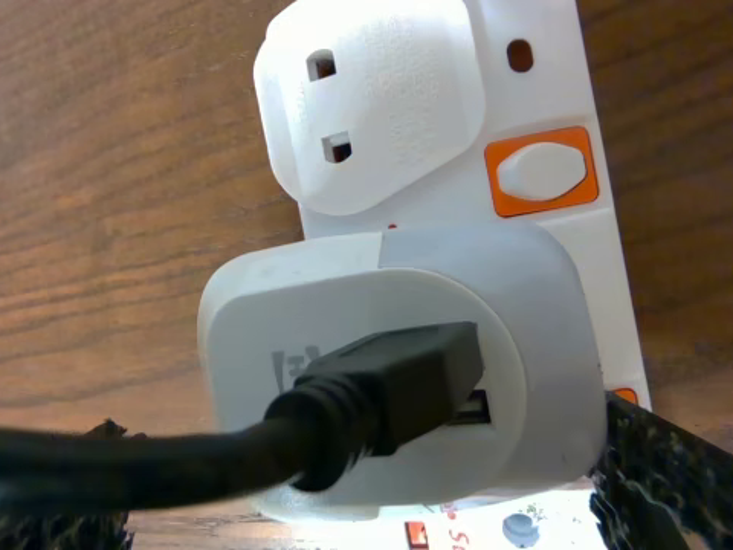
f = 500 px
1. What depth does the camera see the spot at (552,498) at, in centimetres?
It's about 10.5 centimetres away.
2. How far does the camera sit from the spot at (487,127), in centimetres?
I'd estimate 10.0 centimetres.
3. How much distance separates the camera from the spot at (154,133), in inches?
Estimated at 6.0 inches.
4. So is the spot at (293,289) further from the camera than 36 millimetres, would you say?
Yes
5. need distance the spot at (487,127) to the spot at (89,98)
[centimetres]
That's roughly 13.2 centimetres.
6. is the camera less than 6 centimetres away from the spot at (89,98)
No
